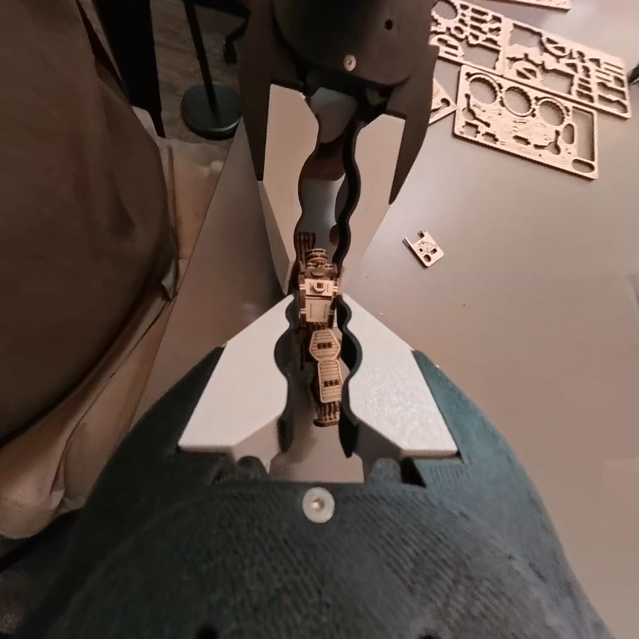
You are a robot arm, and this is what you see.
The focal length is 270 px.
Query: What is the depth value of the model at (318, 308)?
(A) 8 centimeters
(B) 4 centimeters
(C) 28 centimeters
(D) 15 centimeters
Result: (D)
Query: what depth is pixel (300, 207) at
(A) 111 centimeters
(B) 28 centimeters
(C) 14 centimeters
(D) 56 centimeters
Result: (C)
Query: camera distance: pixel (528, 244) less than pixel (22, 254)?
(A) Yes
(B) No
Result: (B)
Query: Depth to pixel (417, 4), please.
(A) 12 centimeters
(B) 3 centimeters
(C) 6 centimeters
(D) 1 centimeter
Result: (A)
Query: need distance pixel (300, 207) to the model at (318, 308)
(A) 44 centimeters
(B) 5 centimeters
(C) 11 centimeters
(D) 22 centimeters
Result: (B)
